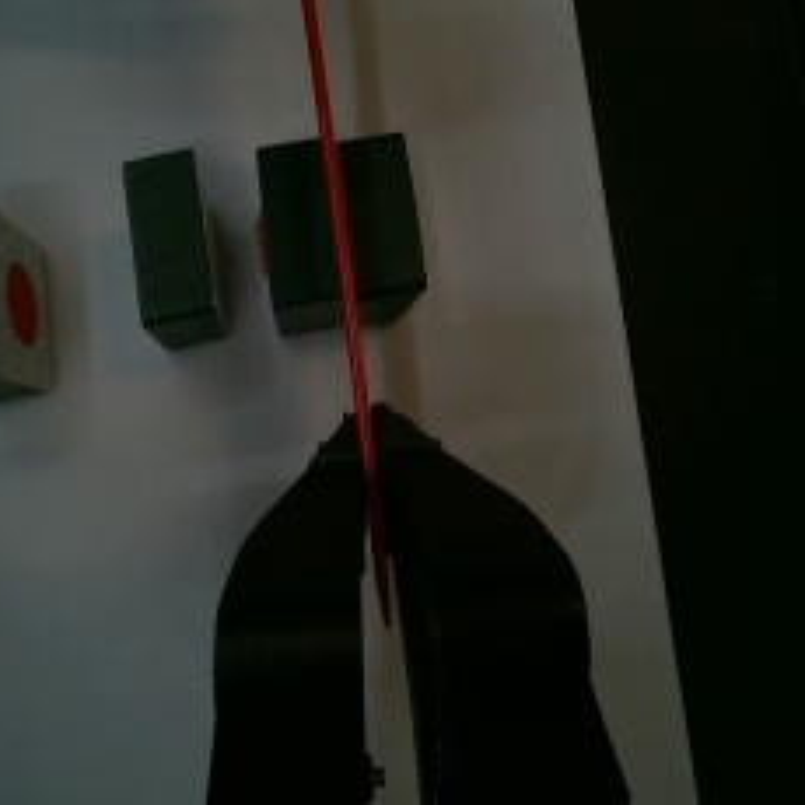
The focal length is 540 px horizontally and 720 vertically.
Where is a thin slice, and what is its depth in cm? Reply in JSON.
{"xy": [169, 243], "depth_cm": 13.2}
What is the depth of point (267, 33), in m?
0.178
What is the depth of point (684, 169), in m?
0.185
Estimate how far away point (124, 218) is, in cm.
16.7
